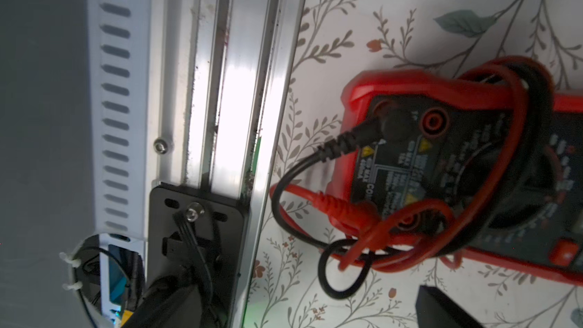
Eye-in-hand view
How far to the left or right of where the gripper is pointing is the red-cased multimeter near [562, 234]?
right: 11.1 cm
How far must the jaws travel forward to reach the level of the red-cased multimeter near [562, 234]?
1.5 cm
